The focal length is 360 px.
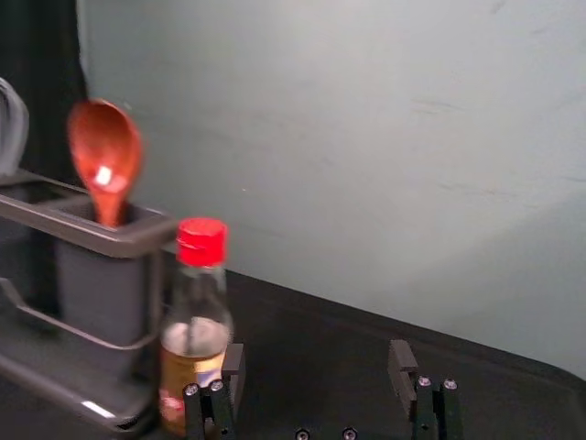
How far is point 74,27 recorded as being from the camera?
787 mm

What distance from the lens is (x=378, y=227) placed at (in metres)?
0.753

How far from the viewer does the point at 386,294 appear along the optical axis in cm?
79.4

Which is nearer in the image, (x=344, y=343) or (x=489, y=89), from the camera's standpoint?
(x=344, y=343)

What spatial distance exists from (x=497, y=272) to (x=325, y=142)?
42.8cm

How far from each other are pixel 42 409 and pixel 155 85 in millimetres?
708

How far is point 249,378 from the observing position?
1.144 feet

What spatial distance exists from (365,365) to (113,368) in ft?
0.811

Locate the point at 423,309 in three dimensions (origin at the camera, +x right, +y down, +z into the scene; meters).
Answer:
(0.284, 0.192, 0.778)

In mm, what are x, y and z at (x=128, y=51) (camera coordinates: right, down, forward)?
(-370, -382, 808)

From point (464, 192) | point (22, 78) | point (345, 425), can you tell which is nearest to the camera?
point (345, 425)

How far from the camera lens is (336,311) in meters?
0.461

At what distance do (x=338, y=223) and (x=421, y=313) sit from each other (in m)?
0.269

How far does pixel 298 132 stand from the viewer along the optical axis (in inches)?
29.25

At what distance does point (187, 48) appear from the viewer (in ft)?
2.499

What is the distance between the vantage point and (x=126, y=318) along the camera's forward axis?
256 mm

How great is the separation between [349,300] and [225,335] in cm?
60.6

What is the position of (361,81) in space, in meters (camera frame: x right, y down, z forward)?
(0.130, -0.263, 0.678)

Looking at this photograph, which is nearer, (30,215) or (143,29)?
(30,215)

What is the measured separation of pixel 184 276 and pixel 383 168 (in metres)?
0.557

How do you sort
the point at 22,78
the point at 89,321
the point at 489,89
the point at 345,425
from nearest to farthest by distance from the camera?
the point at 89,321
the point at 345,425
the point at 489,89
the point at 22,78

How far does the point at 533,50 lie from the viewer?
23.09 inches

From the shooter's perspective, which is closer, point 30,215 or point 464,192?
point 30,215
